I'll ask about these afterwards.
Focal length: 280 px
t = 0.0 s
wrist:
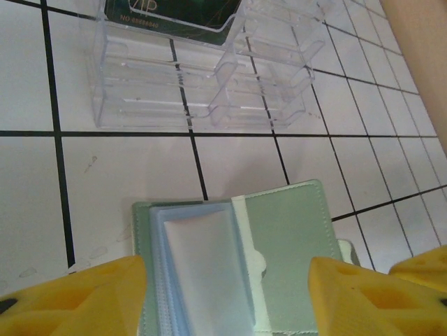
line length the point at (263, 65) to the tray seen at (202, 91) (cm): 10
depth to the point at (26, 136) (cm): 17
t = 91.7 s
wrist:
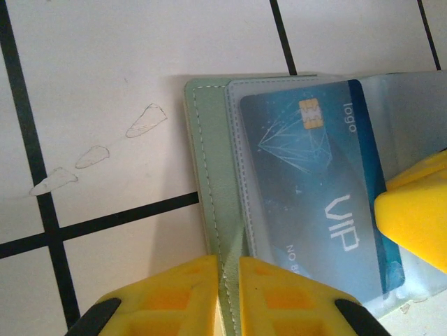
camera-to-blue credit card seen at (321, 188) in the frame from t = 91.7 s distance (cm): 10
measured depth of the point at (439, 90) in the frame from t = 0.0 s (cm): 61
